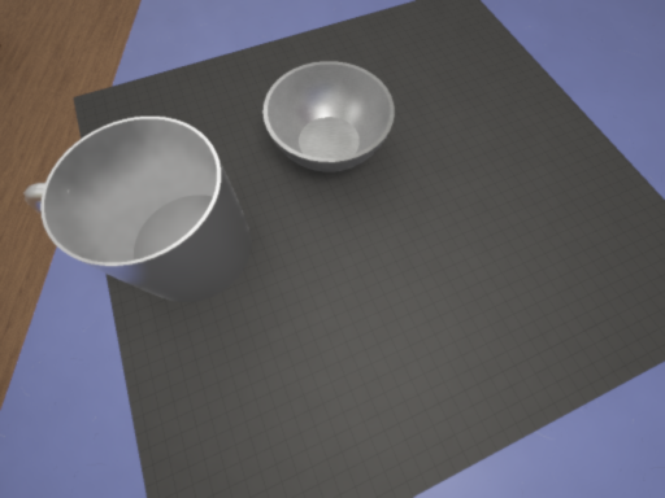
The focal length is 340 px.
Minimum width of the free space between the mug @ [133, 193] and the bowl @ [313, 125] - 4.6 cm
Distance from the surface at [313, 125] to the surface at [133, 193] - 15.1 cm
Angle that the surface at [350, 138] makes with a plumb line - 89 degrees
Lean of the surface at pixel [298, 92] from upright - 24 degrees
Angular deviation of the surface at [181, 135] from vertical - 0 degrees
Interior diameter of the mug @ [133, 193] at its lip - 8.6 cm
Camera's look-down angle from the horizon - 68 degrees
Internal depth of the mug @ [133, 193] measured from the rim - 7.8 cm
